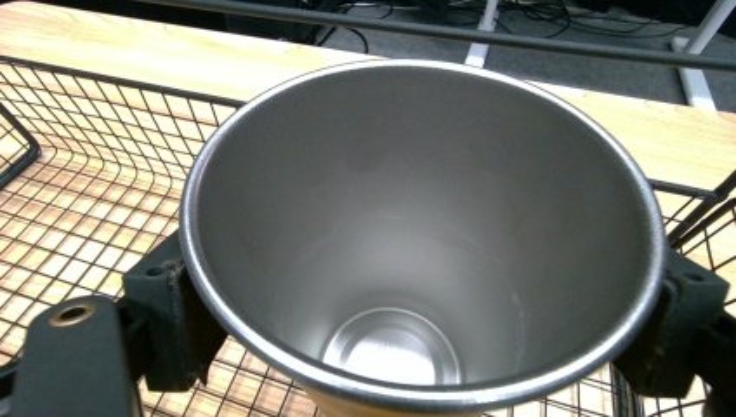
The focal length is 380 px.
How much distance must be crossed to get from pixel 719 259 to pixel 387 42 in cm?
153.9

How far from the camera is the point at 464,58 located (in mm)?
1471

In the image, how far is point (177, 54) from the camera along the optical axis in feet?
1.066

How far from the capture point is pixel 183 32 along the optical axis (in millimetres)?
350

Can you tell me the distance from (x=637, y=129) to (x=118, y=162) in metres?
0.346

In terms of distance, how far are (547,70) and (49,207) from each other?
1521 millimetres

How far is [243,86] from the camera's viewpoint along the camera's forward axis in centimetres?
29.6

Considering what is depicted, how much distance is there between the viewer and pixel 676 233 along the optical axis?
14.5cm

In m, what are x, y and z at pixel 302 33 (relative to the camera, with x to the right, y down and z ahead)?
(-0.245, -0.678, 1.447)

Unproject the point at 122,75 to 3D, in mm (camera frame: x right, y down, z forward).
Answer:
(-202, -111, 309)

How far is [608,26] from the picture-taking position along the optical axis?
1.556m

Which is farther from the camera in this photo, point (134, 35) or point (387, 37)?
point (387, 37)

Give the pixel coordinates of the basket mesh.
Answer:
(78, 200)

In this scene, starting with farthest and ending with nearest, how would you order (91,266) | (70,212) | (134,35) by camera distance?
(134,35)
(70,212)
(91,266)

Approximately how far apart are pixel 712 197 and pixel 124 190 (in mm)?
289

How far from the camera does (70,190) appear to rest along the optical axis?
0.231 metres

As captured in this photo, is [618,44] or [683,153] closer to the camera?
[683,153]

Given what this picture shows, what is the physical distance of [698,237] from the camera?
0.688ft
